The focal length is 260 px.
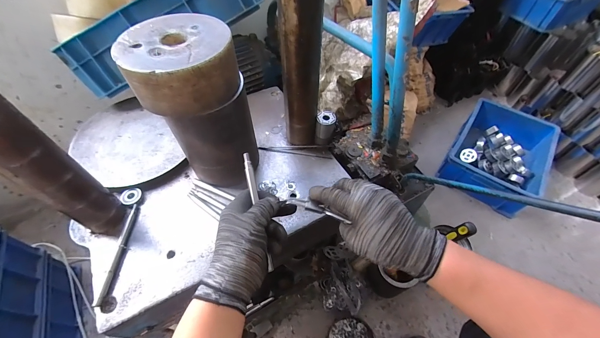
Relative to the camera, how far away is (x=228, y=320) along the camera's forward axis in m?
0.291

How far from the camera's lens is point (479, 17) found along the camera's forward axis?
48.89 inches

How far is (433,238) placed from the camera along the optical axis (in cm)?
32.1

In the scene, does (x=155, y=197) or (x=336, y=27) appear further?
(x=336, y=27)

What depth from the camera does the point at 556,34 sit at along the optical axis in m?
1.144

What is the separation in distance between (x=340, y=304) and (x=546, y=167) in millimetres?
857

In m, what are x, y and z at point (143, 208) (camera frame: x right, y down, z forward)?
(-0.285, 0.071, 0.482)

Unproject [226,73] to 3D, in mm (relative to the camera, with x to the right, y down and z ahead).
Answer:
(-97, -125, 348)

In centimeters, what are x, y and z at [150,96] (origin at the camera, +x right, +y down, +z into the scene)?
(-18.8, -9.1, 33.2)

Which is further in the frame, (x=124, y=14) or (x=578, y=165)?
(x=578, y=165)

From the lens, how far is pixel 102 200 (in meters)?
0.426

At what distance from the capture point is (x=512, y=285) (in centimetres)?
28.5

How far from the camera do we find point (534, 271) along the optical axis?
32.55 inches

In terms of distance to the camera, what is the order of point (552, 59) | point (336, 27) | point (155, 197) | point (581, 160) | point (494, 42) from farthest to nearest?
point (494, 42)
point (552, 59)
point (581, 160)
point (336, 27)
point (155, 197)

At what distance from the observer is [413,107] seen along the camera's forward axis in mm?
1054

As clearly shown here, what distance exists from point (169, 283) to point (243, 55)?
617 mm

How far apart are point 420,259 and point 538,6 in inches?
54.61

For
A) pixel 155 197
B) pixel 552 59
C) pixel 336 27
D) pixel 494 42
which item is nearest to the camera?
pixel 155 197

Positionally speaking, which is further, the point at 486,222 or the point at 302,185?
the point at 486,222

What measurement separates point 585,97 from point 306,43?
3.819 ft

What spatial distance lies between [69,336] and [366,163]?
888 millimetres

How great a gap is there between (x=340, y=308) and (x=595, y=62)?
1.191 meters

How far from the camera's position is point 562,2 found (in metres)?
1.012
